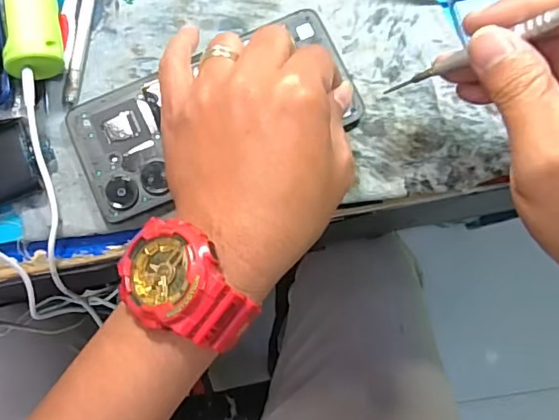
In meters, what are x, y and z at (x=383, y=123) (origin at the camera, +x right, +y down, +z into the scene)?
(0.057, -0.052, 0.336)

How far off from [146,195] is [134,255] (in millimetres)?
70

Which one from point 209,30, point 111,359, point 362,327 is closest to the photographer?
point 111,359

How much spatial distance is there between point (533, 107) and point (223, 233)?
0.136 meters

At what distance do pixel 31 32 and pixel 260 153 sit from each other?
158mm

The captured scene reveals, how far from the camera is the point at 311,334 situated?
1.965ft

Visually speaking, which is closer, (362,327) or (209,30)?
(209,30)

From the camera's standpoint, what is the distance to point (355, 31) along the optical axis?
1.128 feet

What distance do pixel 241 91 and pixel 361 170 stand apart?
0.108 metres

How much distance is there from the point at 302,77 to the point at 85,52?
6.22 inches

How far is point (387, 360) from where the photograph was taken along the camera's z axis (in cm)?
54.0

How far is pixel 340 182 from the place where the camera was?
27.0cm

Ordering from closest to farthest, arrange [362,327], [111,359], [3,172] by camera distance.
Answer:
[111,359], [3,172], [362,327]

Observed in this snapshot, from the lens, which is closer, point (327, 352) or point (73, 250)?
point (73, 250)

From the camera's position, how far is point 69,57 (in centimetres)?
31.6

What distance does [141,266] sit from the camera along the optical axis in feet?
0.795

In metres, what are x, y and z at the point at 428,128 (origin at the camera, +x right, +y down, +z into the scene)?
(0.082, -0.048, 0.334)

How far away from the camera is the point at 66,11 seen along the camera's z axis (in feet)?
1.047

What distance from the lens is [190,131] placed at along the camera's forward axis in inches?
10.11

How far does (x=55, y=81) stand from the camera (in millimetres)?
317

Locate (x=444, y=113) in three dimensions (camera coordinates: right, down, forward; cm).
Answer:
(9.0, -5.6, 33.4)

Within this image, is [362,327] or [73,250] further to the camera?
[362,327]

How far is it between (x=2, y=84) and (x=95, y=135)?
2.41 inches
